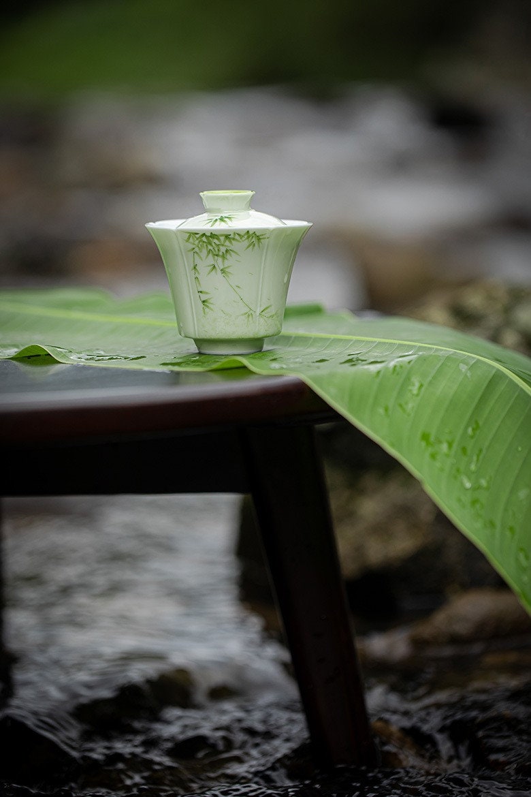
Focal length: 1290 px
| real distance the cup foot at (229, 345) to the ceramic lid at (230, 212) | 7.7 centimetres. |
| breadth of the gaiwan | 9.4 centimetres. |
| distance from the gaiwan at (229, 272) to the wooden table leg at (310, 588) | 20.5 centimetres. |
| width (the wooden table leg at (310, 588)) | 4.1 centimetres. |
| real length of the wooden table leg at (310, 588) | 21.3 centimetres. |
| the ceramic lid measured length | 7.0 centimetres. |
